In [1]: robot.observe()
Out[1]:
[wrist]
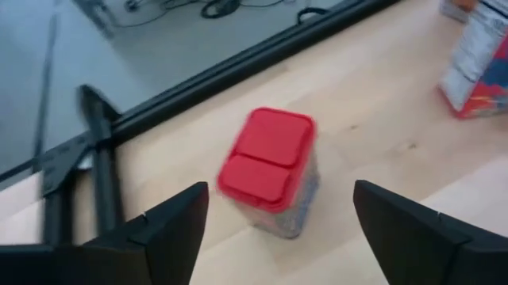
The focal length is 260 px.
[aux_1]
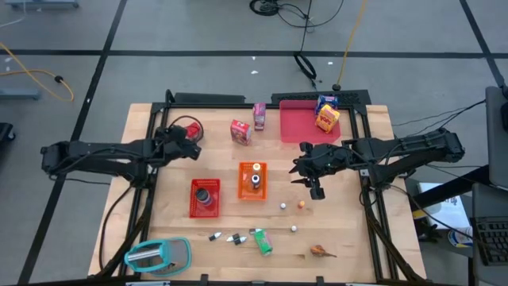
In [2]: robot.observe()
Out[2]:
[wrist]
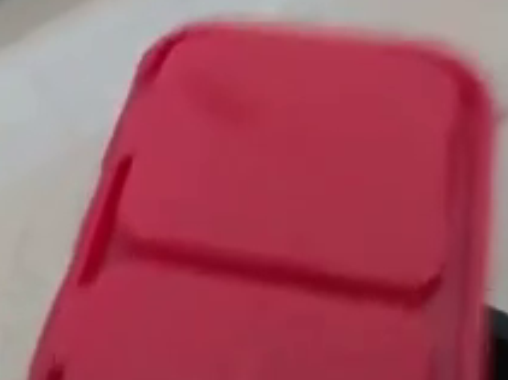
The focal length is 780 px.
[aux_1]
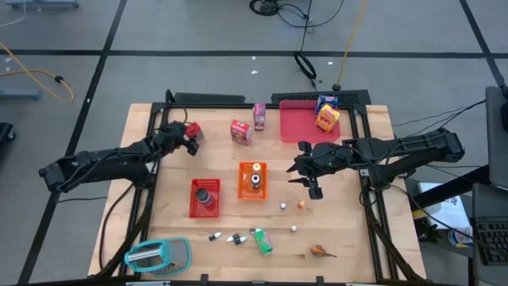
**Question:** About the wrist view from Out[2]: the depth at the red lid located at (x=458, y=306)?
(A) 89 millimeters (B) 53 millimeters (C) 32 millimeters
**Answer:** (A)

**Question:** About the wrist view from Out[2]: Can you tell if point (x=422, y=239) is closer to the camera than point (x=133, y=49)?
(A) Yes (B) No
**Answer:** (A)

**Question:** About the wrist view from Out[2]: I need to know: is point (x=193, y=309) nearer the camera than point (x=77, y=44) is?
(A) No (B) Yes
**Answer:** (B)

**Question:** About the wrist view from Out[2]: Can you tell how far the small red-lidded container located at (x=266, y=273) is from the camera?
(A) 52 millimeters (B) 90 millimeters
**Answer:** (B)

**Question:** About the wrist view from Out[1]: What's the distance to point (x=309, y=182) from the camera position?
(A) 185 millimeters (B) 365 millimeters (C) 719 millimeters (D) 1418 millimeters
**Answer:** (A)

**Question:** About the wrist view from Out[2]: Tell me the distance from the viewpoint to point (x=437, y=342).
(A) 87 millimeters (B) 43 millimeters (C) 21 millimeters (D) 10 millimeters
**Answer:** (A)

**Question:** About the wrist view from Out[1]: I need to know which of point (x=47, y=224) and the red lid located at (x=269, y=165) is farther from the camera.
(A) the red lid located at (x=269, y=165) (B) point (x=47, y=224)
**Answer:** (B)

